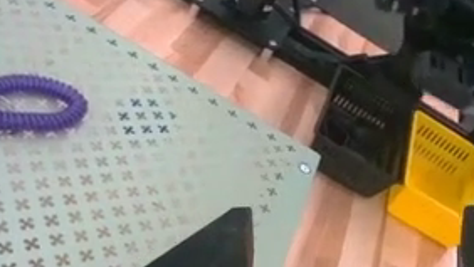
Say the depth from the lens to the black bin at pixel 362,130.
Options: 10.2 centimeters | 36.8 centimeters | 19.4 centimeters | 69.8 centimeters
69.8 centimeters

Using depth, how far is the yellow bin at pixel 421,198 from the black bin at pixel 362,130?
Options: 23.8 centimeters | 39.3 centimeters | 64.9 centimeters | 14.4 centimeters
14.4 centimeters

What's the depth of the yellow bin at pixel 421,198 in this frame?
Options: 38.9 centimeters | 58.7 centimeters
58.7 centimeters

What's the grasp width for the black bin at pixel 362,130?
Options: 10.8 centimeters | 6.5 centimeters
10.8 centimeters

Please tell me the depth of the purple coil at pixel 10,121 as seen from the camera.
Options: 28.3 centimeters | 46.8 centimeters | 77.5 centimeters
28.3 centimeters

